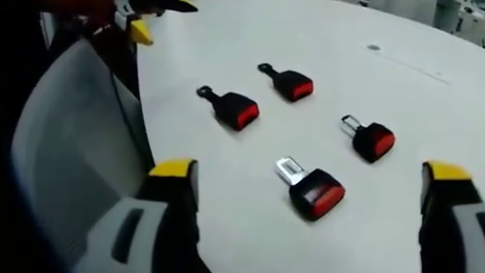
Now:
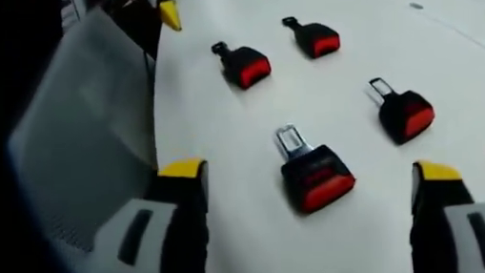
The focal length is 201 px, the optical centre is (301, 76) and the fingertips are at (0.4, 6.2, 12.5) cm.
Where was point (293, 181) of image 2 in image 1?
[300, 197]
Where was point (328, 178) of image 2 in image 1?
[327, 190]
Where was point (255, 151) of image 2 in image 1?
[261, 180]
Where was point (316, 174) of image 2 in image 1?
[317, 189]
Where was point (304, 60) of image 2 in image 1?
[284, 103]
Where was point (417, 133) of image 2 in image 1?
[383, 153]
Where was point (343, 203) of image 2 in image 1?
[338, 210]
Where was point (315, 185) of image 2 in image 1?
[318, 197]
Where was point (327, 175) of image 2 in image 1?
[325, 188]
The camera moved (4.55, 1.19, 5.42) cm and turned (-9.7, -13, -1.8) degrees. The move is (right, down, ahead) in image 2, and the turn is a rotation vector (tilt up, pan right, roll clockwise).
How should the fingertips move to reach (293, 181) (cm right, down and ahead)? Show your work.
Same point in image 1: (300, 197)
Lens distortion: large, but it mostly cancels out here
With the camera's turn undone = (300, 197) rotated by (9.7, 13, 1.8) degrees = (342, 157)
Shift in x = 342 - 293 = 49 px
Pixels from centre = 342 - 301 = 41 px
Depth = (focal length × move right - pixels from centre × move ahead) / shift = (201 × 4.55 - 41 × 5.42) / 49 = (914.55 - 222.22) / 49 = 692.33 / 49 = 14.1 cm
Right of the camera ≈ -0.6 cm
Down from the camera ≈ 8.2 cm
From the fingertips = (right, down, depth) - fingertips = (-0.6, 8.2, 14.1) - (0.4, 6.2, 12.5) = (-1.0, 2.0, 1.6) cm
Between the fingers? no
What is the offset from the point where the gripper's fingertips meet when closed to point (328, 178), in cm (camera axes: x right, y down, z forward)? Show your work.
Same point in image 1: (327, 190)
Lens distortion: large, but it mostly cancels out here
With the camera's turn undone = (327, 190) rotated by (9.7, 13, 1.8) degrees = (369, 155)
Shift in x = 369 - 328 = 41 px
Pixels from centre = 369 - 301 = 68 px
Depth = (focal length × move right - pixels from centre × move ahead) / shift = (201 × 4.55 - 68 × 5.42) / 41 = (914.55 - 368.56) / 41 = 545.99 / 41 = 13.3 cm
Right of the camera ≈ 1.9 cm
Down from the camera ≈ 7.5 cm
From the fingertips = (right, down, depth) - fingertips = (1.9, 7.5, 13.3) - (0.4, 6.2, 12.5) = (1.5, 1.3, 0.8) cm
Between the fingers? maybe
